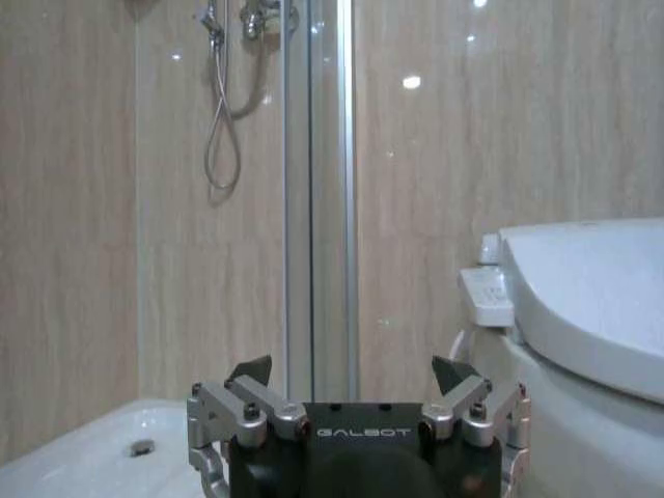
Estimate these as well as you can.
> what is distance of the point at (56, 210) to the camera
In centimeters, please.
~101.6 centimeters
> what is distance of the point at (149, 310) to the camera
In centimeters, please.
~134.5 centimeters
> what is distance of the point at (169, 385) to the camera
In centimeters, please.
~132.2 centimeters
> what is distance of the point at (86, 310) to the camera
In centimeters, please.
~110.5 centimeters
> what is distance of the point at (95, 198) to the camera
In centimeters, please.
~114.4 centimeters
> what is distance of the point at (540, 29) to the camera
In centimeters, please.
~97.0 centimeters
